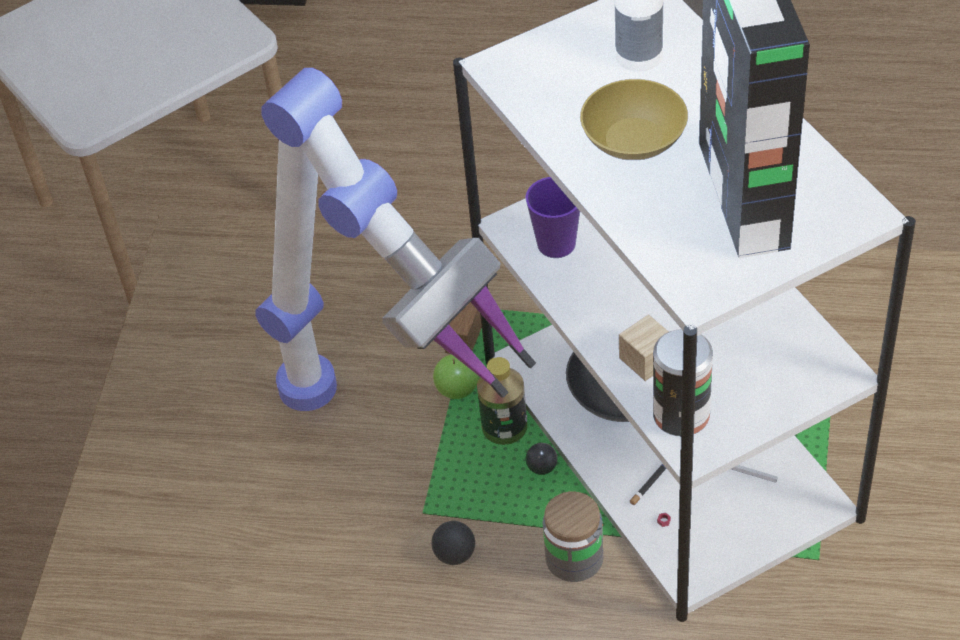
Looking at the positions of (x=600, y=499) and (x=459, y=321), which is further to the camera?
(x=459, y=321)

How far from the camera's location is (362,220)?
2.03 m

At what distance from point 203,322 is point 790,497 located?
883mm

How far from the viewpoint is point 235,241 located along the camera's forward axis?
2719 mm

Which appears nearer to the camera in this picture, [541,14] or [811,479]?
[811,479]

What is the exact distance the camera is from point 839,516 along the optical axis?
230.9cm

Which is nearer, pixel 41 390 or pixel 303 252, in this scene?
pixel 303 252

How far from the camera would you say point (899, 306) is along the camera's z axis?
1.99 m

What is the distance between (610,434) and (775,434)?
1.281ft

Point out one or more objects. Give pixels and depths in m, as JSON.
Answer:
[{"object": "box", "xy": [753, 117], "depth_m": 1.722}, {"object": "bowl", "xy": [634, 118], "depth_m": 2.015}]

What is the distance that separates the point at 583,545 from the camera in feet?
7.31

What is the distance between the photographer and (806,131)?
1.99m

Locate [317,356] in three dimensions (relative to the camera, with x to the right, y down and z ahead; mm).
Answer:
(-222, 50, 2467)

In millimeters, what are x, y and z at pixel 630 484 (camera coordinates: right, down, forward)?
(197, 216, 2364)

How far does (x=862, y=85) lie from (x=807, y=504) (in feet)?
5.38

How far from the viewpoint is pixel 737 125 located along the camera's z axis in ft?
5.80

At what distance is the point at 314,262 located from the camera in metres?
2.68

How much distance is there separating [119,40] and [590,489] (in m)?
1.43
